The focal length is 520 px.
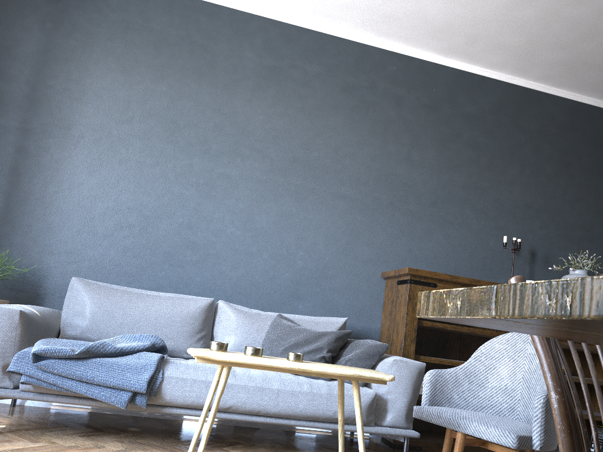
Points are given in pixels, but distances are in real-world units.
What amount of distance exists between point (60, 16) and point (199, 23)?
94cm

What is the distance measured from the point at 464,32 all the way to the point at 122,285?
120 inches

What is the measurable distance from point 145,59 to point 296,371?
270 centimetres

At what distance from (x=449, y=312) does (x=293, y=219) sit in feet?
10.6

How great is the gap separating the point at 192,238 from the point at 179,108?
93cm

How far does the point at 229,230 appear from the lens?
12.0 feet

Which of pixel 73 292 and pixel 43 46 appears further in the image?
pixel 43 46

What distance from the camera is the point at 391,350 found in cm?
354

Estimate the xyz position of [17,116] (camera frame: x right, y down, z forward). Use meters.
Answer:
(-1.86, -0.77, 3.42)

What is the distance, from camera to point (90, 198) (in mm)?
3453

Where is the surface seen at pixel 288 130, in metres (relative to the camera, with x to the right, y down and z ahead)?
(-0.10, -0.77, 3.86)

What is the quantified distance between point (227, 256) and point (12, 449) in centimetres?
173

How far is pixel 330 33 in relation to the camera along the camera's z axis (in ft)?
13.3

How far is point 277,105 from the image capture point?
3866 millimetres

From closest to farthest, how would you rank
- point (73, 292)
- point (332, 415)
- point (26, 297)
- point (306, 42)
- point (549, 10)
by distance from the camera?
point (332, 415) → point (73, 292) → point (26, 297) → point (549, 10) → point (306, 42)

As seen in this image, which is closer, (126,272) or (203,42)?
(126,272)

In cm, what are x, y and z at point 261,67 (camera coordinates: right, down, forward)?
(-30, -124, 388)

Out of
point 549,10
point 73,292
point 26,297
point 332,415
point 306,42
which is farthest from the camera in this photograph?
point 306,42

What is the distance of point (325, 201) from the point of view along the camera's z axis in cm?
385

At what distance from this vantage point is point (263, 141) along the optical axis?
3.80 meters

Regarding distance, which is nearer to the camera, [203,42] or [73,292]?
[73,292]

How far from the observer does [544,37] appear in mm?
3821

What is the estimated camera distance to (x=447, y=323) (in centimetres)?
389
